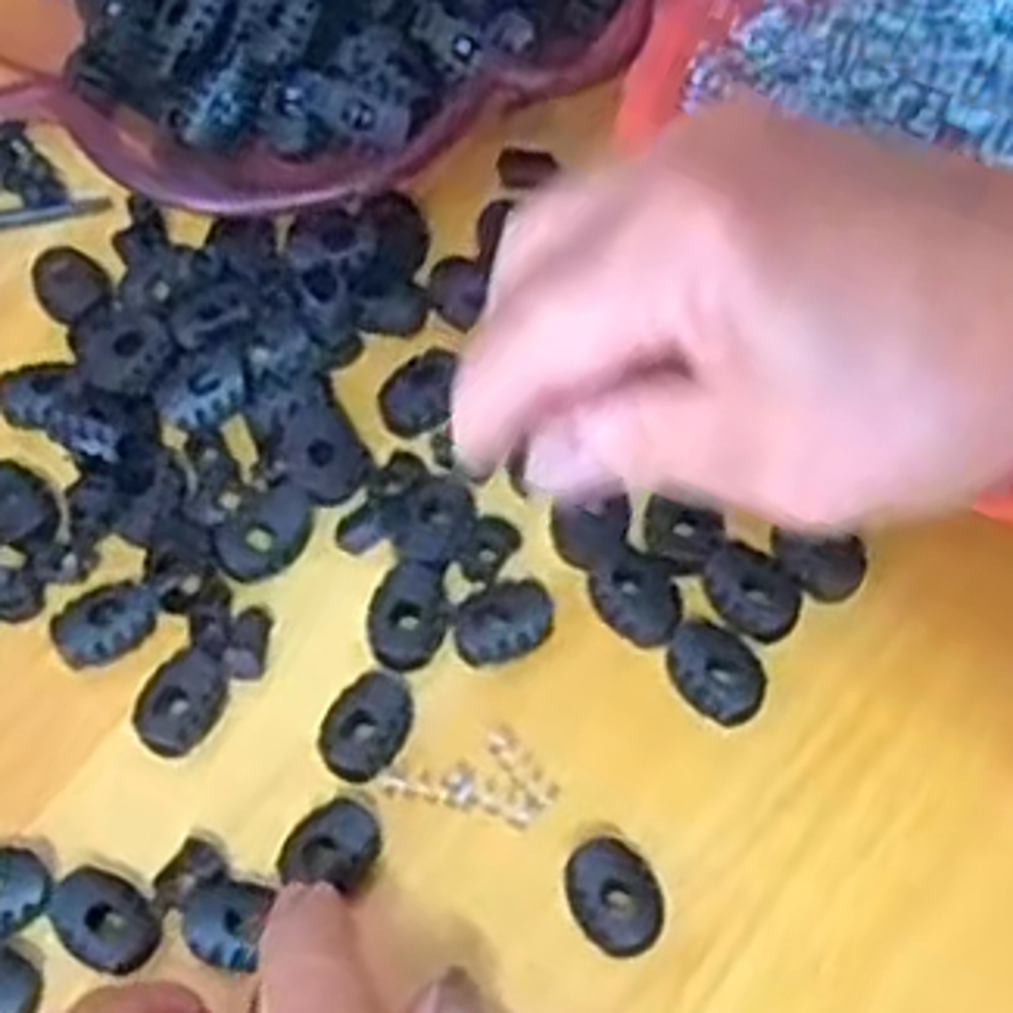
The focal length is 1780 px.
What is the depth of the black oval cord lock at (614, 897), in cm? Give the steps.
Opposite edges: (614, 835), (614, 959)
Real size ≈ 2.4 cm
Apparent size = 959 - 835 = 124 px
Depth = focal length * real size / apparent size = 1780 * 2.4 / 124 = 34.5 cm
